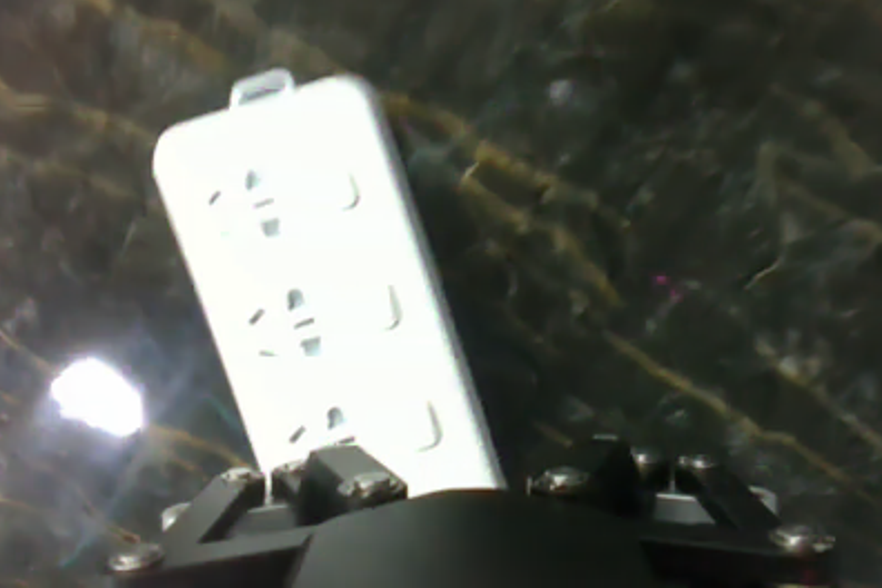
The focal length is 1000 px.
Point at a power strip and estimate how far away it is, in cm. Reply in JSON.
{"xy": [279, 172], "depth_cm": 32.6}
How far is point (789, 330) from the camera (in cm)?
35.2
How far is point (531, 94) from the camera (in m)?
0.349
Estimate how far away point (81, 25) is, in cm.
35.4
